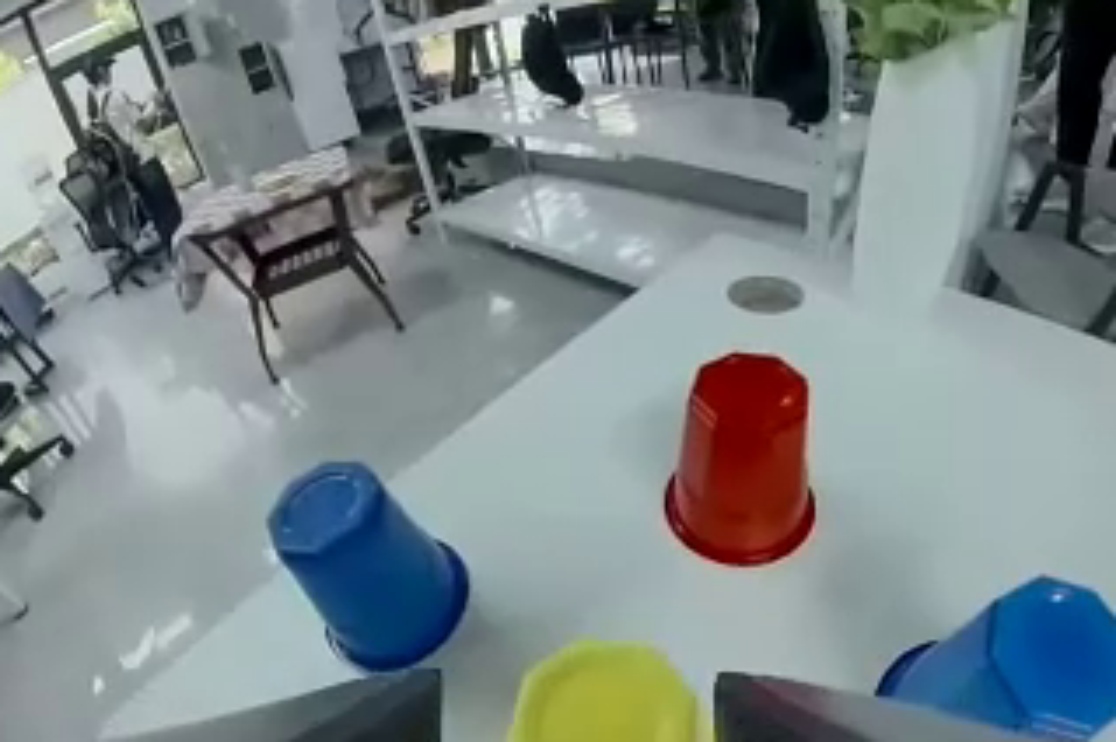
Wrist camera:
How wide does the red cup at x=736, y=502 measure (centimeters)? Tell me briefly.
Just about 5.3 cm.
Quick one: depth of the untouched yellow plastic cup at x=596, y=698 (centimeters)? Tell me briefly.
About 14.2 cm.
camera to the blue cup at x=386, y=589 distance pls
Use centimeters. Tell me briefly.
The blue cup at x=386, y=589 sits about 19.7 cm away.
